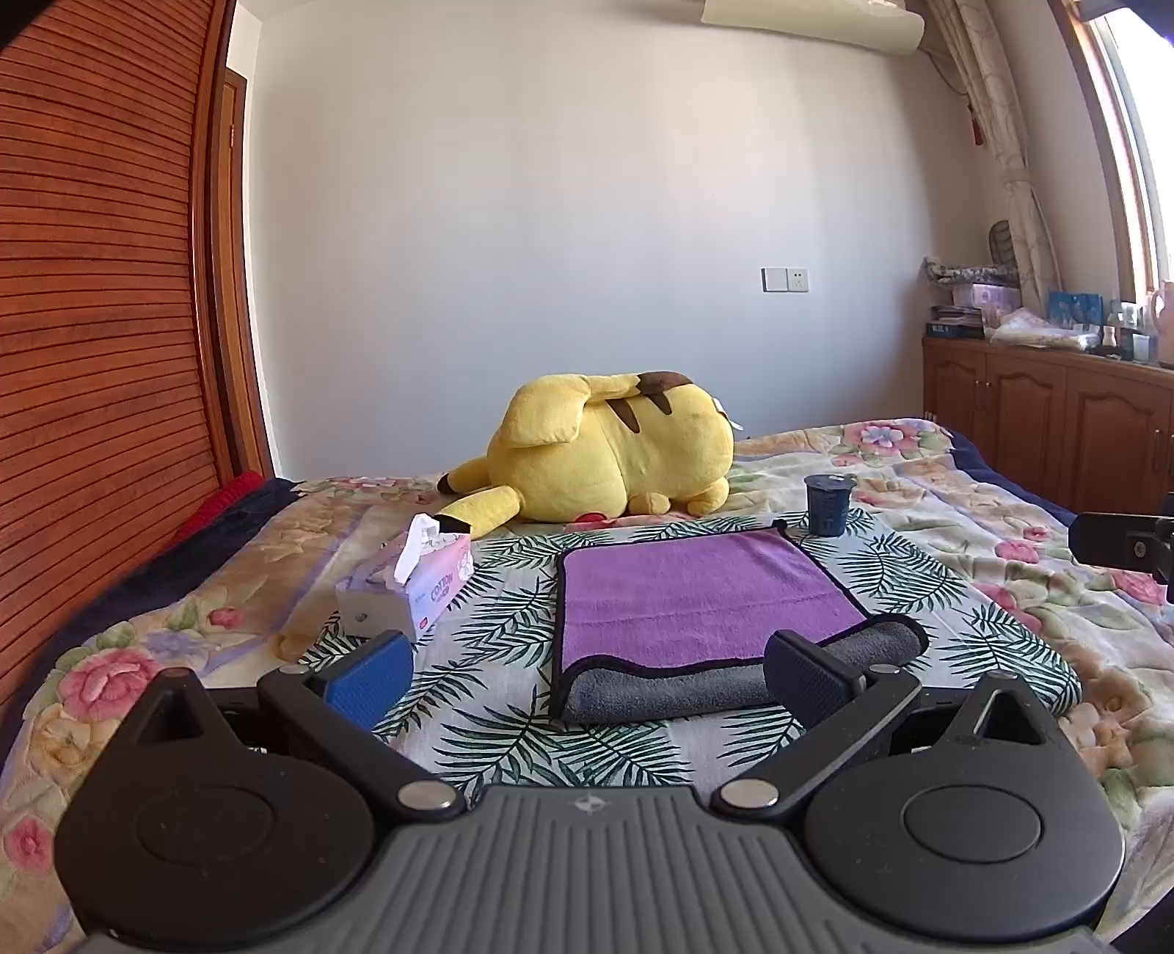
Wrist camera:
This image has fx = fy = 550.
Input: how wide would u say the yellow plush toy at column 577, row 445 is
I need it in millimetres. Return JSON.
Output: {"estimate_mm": 214}
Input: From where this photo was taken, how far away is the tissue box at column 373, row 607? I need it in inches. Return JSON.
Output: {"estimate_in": 18.7}
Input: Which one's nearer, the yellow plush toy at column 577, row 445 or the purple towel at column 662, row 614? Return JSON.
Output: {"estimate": "purple towel"}
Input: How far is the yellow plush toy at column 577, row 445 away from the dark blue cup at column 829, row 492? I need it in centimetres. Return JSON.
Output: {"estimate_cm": 36.0}
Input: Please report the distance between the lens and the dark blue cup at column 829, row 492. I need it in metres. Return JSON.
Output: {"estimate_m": 0.624}
